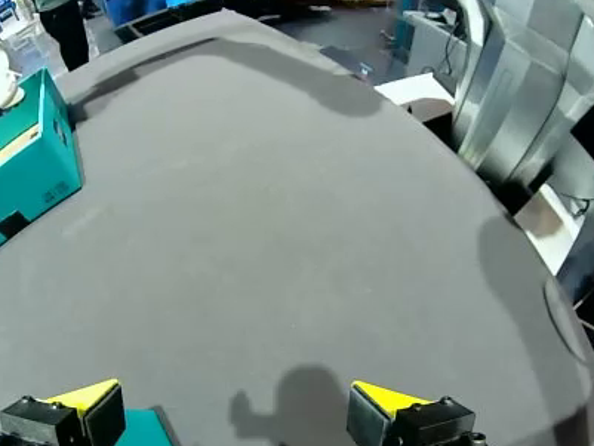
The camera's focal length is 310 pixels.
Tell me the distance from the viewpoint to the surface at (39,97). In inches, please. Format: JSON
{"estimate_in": 21.0}
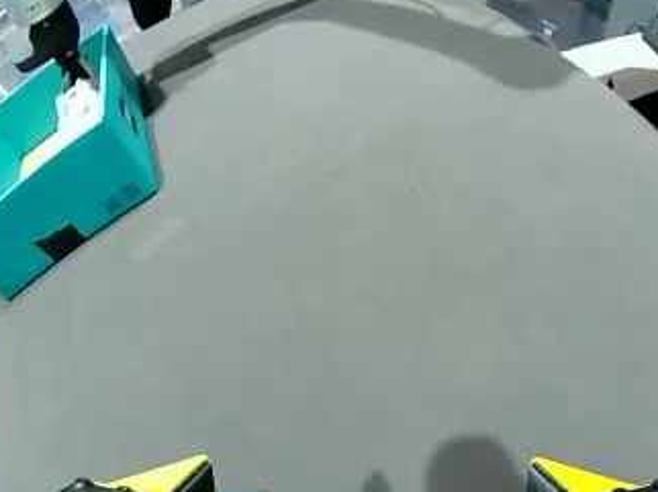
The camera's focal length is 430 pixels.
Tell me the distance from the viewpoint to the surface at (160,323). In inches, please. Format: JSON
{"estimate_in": 17.1}
